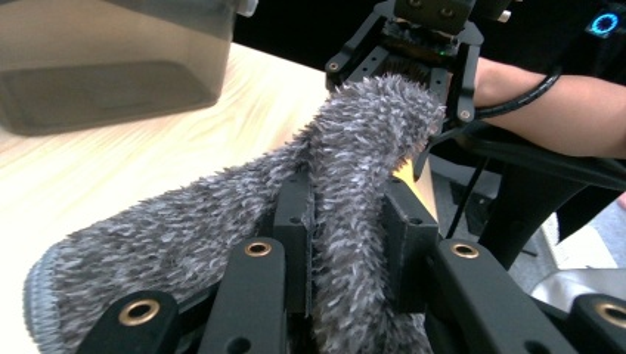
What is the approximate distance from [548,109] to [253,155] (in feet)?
1.030

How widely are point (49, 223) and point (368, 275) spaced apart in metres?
0.232

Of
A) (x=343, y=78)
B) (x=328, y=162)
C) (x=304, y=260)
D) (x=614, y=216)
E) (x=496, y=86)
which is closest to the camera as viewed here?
(x=304, y=260)

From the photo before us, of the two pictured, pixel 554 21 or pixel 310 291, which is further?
pixel 554 21

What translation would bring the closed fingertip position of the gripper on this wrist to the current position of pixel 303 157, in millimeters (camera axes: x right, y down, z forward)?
(-13, -15, 3)

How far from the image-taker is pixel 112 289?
0.087 metres

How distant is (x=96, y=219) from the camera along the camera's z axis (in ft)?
0.732

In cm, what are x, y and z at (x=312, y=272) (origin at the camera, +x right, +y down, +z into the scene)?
(0.0, 2.5, 8.4)

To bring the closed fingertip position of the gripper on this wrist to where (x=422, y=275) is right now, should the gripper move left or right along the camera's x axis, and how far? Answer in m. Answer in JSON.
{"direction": "right", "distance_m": 0.017}

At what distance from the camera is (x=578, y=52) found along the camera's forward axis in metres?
1.058

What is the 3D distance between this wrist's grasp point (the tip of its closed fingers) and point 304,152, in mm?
21

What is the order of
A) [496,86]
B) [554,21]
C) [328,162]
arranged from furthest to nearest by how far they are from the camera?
[554,21] > [496,86] > [328,162]

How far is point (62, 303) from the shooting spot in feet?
0.274

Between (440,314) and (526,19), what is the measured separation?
123.3cm

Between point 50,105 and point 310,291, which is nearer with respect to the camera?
point 310,291

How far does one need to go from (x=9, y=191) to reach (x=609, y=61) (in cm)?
144.7

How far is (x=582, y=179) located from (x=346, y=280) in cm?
44.8

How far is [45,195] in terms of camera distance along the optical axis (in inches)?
8.93

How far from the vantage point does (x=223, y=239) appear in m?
0.096

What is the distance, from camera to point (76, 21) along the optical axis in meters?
0.224

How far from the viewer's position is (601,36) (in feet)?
3.286

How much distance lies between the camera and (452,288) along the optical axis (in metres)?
0.063

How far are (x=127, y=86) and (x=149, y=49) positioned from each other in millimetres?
39

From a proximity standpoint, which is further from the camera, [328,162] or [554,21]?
[554,21]

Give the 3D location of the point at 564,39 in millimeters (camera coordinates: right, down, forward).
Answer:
(817, -449, 1033)

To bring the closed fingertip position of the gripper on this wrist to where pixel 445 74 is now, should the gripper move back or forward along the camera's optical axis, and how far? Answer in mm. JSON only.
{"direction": "forward", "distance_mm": 89}

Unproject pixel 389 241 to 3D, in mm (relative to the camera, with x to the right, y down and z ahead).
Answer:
(20, 17, 85)
